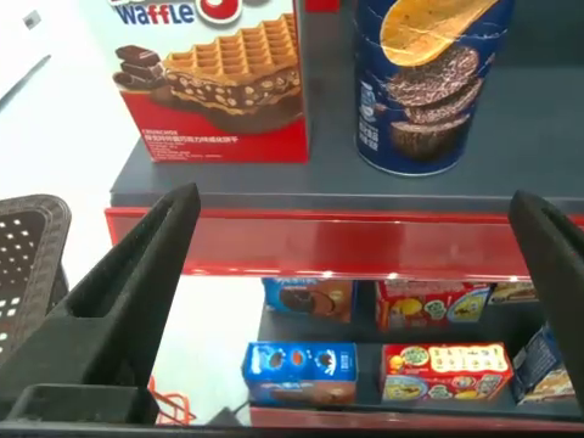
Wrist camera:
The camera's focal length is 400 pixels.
> Is the strip of image to the left of the waffle box seen at column 202, row 54 wider than the strip to its right?
no
> In a per-half count of items, which half's total, right or left, does the waffle box seen at column 202, row 54 add to?
left
